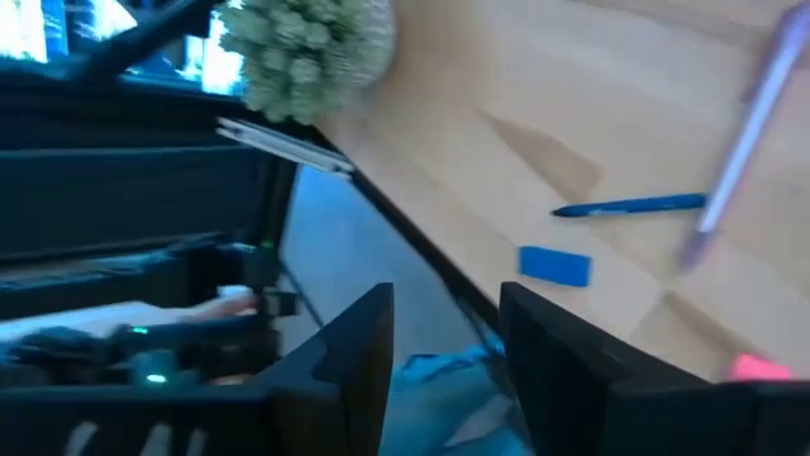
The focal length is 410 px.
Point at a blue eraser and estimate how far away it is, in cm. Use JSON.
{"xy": [556, 265], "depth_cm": 28.3}
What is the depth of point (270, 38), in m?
0.308
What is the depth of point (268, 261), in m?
0.635
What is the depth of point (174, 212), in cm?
256.4
